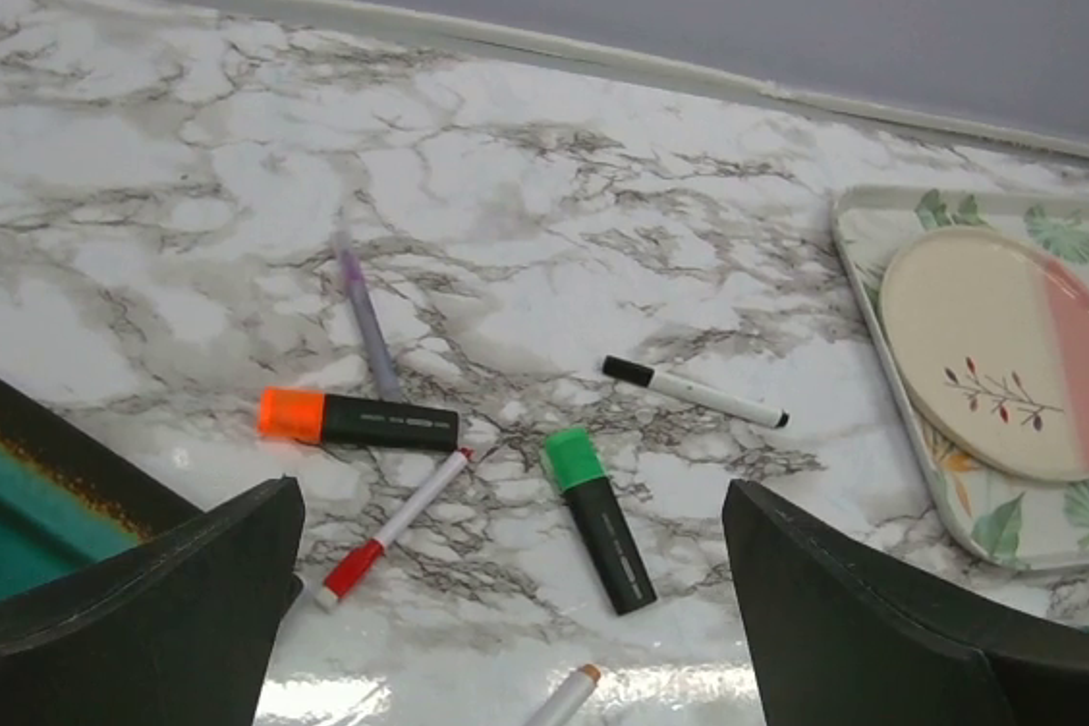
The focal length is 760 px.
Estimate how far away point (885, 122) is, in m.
0.667
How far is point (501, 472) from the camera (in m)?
0.425
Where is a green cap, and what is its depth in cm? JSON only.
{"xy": [570, 450], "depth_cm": 42.3}
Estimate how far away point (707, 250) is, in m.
0.540
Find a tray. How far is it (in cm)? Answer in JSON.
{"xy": [1022, 524], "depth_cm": 48.7}
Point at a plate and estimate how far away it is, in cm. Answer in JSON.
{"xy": [1012, 360], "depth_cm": 54.0}
